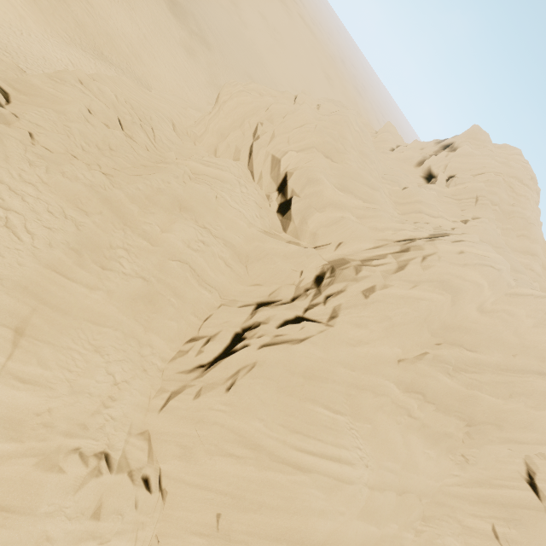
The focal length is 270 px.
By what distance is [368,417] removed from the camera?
38.5ft

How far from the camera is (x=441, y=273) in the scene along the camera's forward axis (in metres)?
11.5

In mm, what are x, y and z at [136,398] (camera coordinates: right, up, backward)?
(-5466, -5023, -10898)

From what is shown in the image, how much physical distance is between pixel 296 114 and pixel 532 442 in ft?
71.5

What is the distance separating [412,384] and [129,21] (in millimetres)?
49718

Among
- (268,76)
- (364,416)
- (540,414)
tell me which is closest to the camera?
(364,416)

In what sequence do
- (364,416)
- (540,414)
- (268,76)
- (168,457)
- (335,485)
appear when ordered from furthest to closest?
(268,76)
(540,414)
(364,416)
(168,457)
(335,485)

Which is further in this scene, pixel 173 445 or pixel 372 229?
pixel 372 229

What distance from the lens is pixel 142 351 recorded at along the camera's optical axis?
1202 cm

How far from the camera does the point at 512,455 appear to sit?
49.3 feet

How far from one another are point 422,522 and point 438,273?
1342cm

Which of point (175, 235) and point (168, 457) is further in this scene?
point (175, 235)

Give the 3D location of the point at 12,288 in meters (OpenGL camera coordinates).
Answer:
(-8.46, -0.51, -8.86)

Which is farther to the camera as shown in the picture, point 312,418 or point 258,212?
point 258,212

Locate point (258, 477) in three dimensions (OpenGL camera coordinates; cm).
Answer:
(-53, -727, -971)

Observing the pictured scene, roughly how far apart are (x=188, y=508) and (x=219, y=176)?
1611 centimetres

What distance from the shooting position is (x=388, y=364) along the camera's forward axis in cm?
1222

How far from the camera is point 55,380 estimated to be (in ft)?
31.5

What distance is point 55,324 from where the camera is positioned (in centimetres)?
991

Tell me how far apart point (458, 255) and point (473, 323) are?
3.73m

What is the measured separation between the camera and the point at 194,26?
159 ft

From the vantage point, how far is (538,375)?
13.2 metres

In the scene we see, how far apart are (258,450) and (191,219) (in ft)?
36.0
